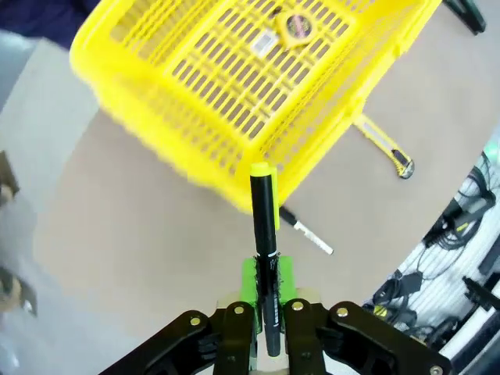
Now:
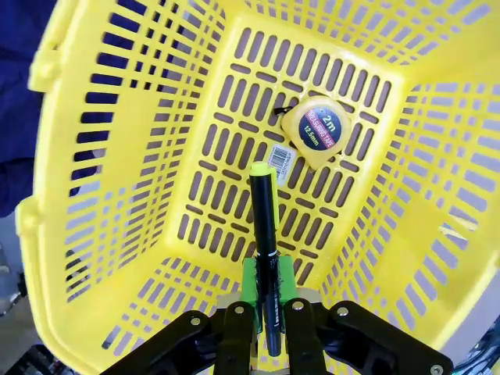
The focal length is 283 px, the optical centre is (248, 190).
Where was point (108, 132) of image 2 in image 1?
out of view
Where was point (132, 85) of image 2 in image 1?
out of view
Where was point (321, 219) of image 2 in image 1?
[279, 91]
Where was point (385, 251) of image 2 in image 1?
[326, 88]
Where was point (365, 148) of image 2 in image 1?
[322, 54]
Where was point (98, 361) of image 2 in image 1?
[105, 79]
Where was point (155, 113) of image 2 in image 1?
out of view
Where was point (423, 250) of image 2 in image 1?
[352, 70]
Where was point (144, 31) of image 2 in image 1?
out of view
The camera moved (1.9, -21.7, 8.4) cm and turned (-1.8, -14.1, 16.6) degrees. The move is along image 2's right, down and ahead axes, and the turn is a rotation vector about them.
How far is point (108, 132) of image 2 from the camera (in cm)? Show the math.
In image 1: out of view, so can't triangulate
Depth by eye ≈ 16.5 cm
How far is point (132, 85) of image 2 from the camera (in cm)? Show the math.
In image 1: out of view, so can't triangulate
Depth by eye ≈ 17.0 cm
